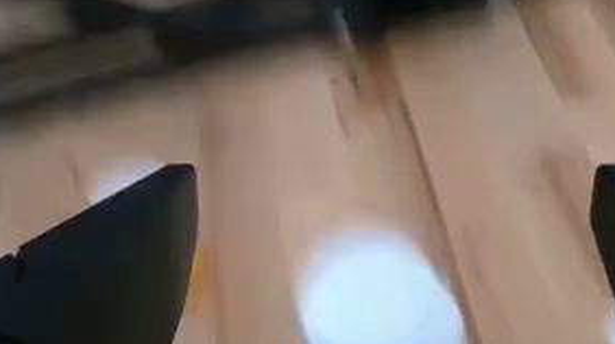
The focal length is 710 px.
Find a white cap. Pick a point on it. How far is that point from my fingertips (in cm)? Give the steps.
Where the fingertips would meet: at (402, 192), depth ≈ 10.9 cm
White cap: at (378, 308), depth ≈ 37.9 cm
Forward = object depth - fingertip depth = 37.9 - 10.9 = 27.0 cm
Right of the fingertips ≈ 1.3 cm
Down from the fingertips ≈ 10.8 cm
Total distance = sqrt(forward^2 + right^2 + down^2) = sqrt(27.0^2 + 1.3^2 + 10.8^2) = 29.1 cm
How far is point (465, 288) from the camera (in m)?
0.377
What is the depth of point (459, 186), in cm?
41.6
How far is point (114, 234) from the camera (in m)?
0.079
